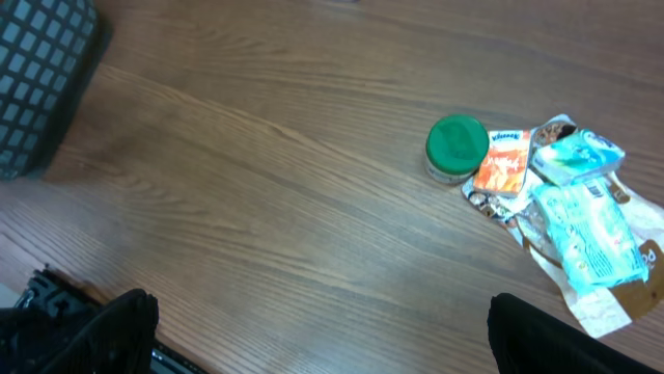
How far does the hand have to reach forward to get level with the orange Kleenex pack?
About 11.1 inches.

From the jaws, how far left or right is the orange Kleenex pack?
7.7 inches to the right.

